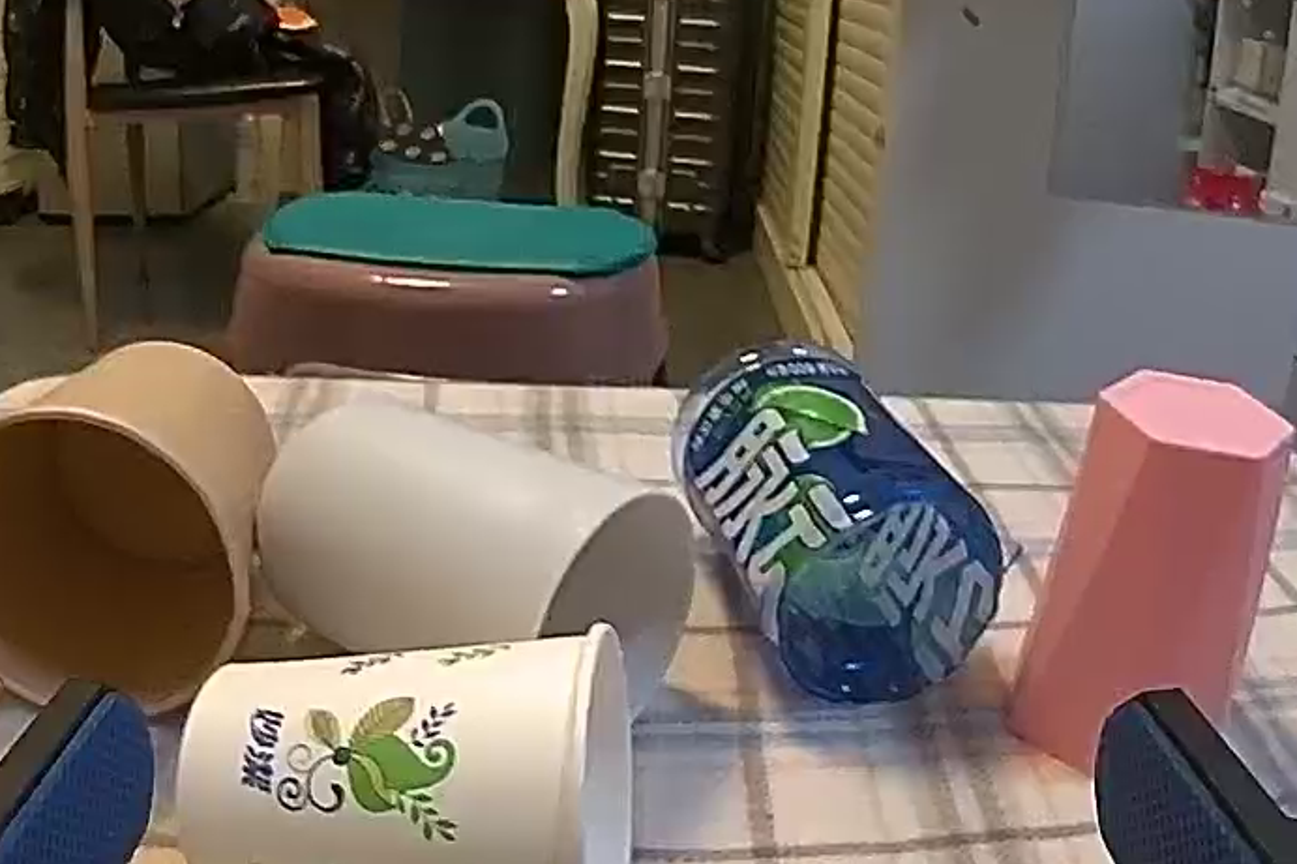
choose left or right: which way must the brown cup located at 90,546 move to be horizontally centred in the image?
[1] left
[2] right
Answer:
[2]
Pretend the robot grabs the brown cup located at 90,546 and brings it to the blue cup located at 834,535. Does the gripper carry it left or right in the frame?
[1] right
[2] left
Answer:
[1]
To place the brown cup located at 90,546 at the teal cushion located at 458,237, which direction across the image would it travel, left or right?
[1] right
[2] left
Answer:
[1]
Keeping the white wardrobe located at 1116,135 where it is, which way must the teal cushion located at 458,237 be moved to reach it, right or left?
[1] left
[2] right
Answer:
[2]
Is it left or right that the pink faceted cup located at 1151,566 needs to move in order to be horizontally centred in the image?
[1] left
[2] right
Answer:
[1]
